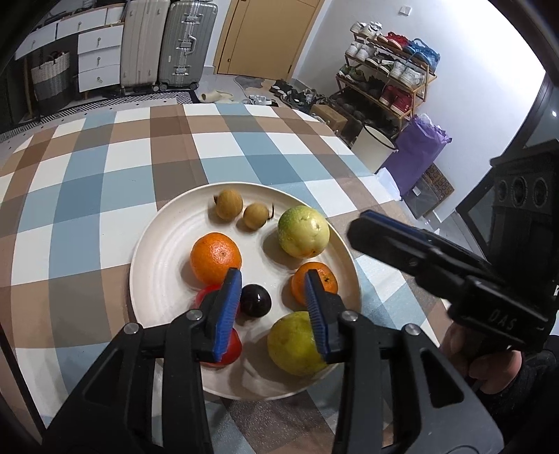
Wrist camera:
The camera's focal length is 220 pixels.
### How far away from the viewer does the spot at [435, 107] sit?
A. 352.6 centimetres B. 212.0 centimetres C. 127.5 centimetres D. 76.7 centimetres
C. 127.5 centimetres

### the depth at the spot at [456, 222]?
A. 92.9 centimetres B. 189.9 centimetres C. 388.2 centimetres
B. 189.9 centimetres

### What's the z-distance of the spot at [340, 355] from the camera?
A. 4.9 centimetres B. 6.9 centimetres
B. 6.9 centimetres

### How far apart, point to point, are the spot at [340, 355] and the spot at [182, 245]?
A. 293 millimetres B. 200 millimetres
B. 200 millimetres

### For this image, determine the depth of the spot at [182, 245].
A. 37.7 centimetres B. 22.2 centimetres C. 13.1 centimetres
B. 22.2 centimetres

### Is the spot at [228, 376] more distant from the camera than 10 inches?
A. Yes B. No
B. No

